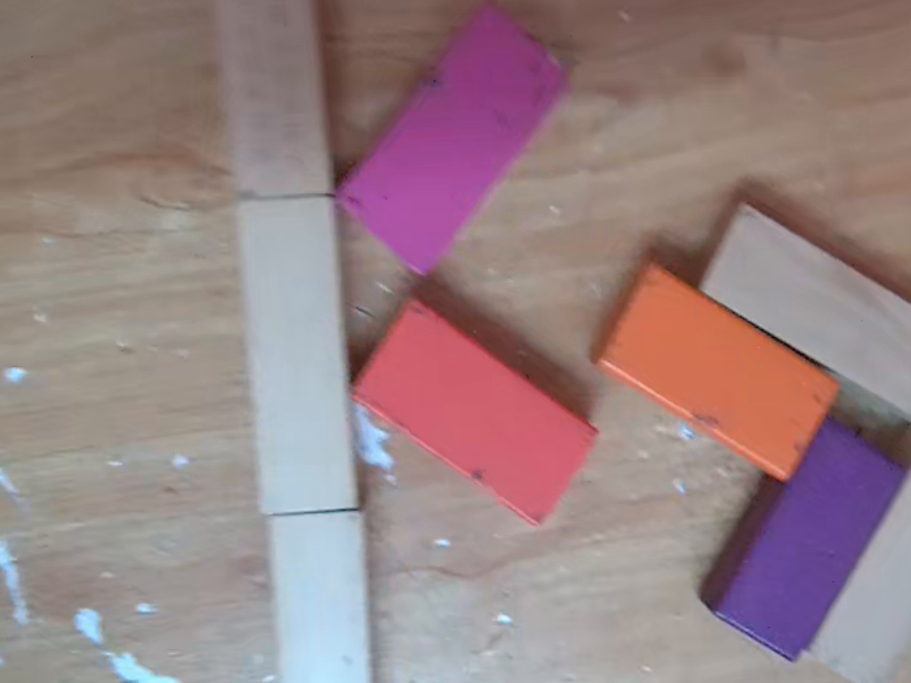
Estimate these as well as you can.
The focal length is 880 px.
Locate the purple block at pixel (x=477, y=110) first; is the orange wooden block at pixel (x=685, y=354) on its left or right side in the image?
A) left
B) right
B
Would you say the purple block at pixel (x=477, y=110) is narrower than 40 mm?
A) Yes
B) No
A
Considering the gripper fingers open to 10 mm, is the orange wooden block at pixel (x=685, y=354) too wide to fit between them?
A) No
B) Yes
B
